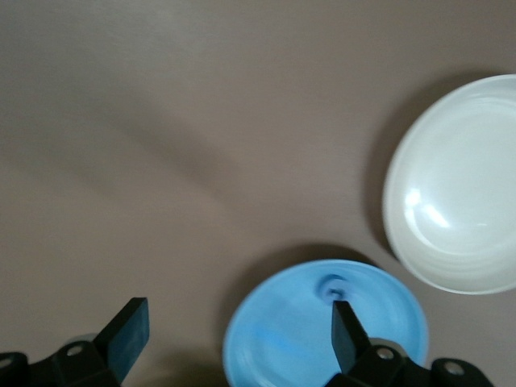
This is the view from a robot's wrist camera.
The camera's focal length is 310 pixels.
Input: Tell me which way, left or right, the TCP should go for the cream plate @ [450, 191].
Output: right
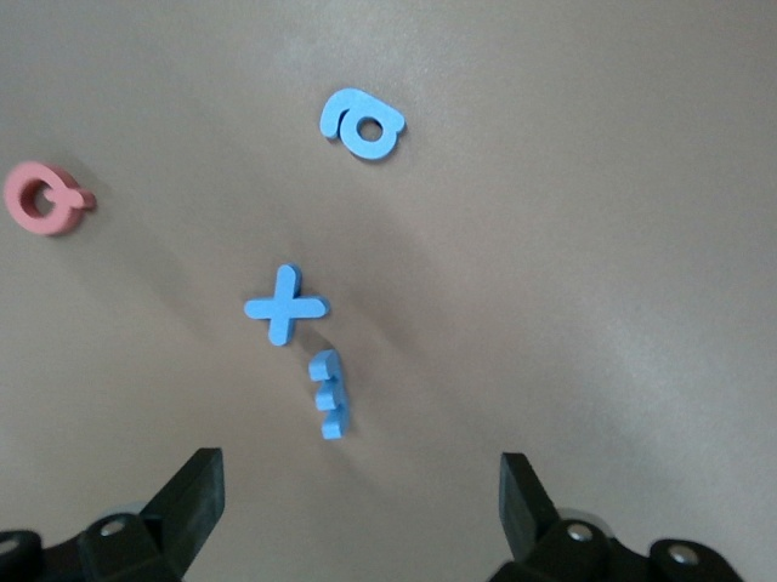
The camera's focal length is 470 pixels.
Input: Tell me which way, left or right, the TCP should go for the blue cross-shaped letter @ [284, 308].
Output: left
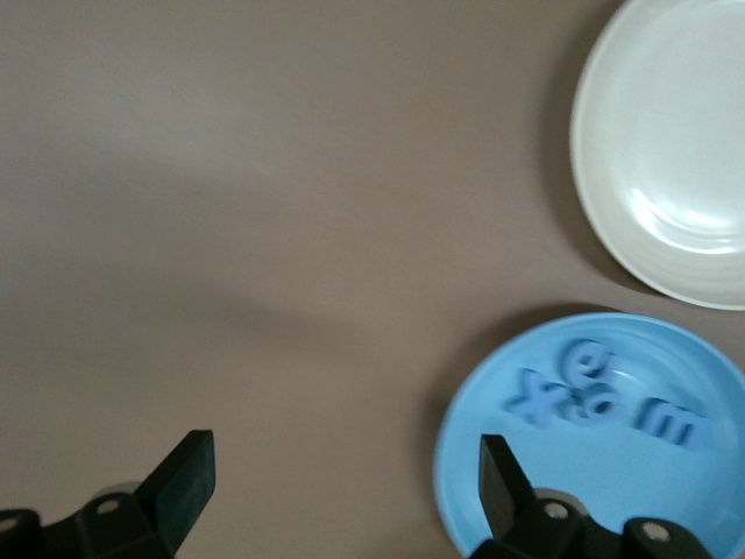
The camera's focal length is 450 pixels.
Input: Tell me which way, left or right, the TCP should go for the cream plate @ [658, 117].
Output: right
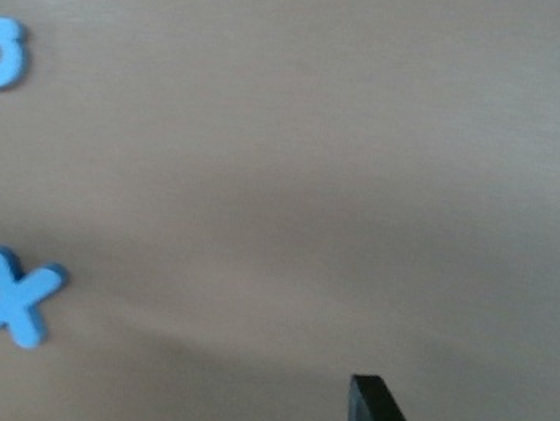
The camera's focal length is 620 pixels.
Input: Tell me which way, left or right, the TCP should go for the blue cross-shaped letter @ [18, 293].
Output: left
